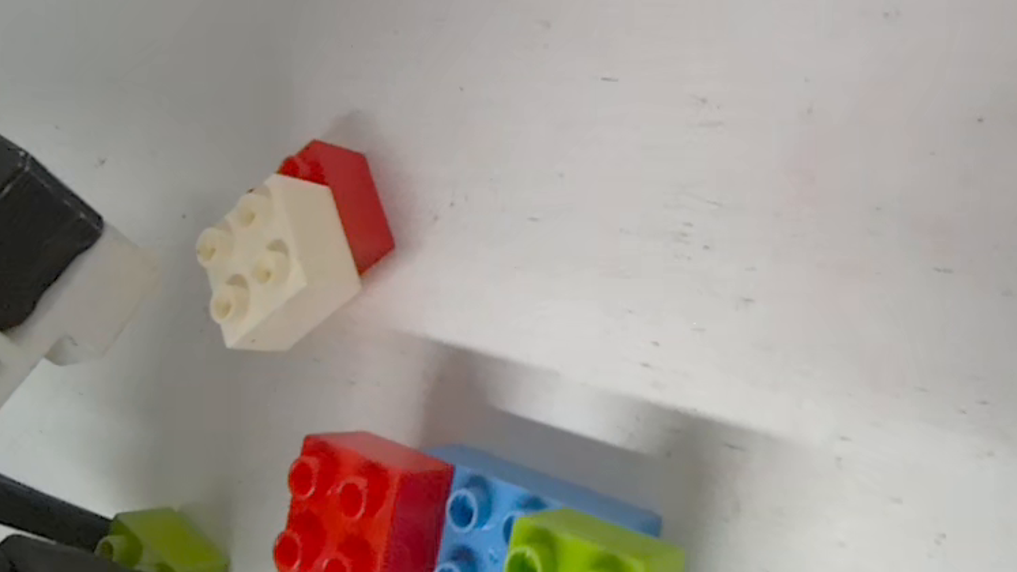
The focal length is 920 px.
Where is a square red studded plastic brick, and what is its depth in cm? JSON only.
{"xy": [356, 548], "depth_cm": 20.5}
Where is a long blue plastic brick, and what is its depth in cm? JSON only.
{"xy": [500, 486], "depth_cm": 21.4}
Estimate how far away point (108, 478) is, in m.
0.31
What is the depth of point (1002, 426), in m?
0.18
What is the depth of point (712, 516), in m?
0.21
